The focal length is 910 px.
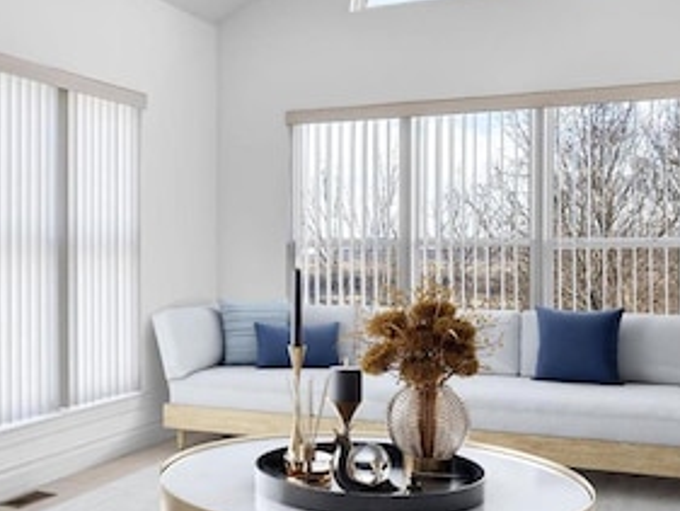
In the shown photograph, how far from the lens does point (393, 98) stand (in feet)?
19.7

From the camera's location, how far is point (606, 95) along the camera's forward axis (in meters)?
5.58

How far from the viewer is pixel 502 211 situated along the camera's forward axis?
19.0 ft

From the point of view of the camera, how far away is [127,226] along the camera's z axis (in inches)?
209

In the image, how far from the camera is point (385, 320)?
291 cm

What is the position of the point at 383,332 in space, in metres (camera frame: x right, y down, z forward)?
(0.13, 0.24, 2.91)

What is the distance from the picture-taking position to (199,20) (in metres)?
6.16

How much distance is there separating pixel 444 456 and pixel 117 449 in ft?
8.92

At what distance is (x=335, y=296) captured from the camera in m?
6.17

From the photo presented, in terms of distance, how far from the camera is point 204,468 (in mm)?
3105

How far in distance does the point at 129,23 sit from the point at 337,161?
1.67m

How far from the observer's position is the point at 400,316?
9.50ft

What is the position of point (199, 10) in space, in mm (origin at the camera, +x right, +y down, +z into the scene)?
(-950, -1652, 6069)

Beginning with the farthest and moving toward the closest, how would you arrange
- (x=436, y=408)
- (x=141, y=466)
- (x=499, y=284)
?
(x=499, y=284) > (x=141, y=466) > (x=436, y=408)

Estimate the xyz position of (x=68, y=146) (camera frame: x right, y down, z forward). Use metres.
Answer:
(-1.45, -0.59, 4.72)

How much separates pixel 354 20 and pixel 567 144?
1572 millimetres

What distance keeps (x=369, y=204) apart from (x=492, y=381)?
1.55 meters

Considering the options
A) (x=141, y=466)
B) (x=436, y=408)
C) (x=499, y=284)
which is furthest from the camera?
(x=499, y=284)

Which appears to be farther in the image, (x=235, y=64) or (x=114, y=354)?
(x=235, y=64)

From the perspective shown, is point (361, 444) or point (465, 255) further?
point (465, 255)

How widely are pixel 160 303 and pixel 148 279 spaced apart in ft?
0.70

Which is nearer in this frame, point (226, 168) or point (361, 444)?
point (361, 444)

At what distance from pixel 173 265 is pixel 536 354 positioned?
2.26 metres
